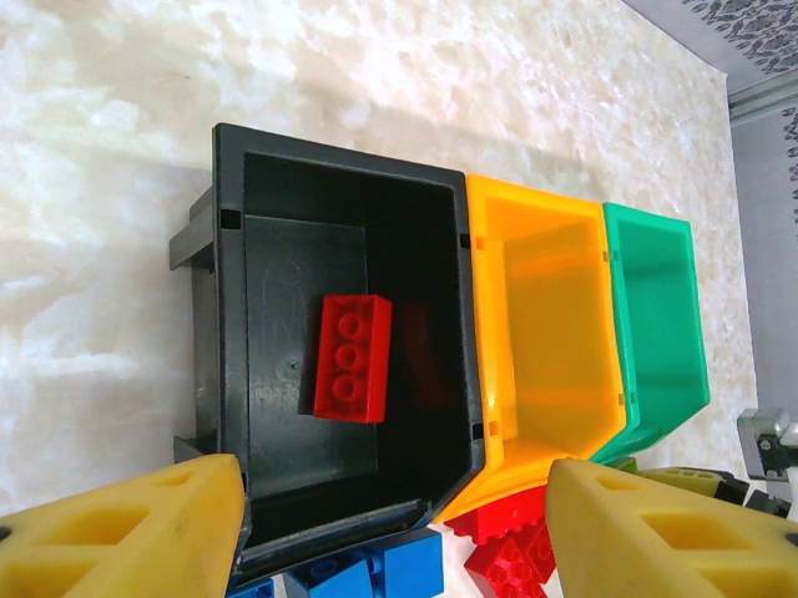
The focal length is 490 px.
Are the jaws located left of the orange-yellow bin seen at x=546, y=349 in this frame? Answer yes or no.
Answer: yes
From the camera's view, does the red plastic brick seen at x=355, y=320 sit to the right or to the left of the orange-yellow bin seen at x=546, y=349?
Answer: left
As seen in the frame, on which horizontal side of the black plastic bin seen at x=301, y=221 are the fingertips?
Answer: right
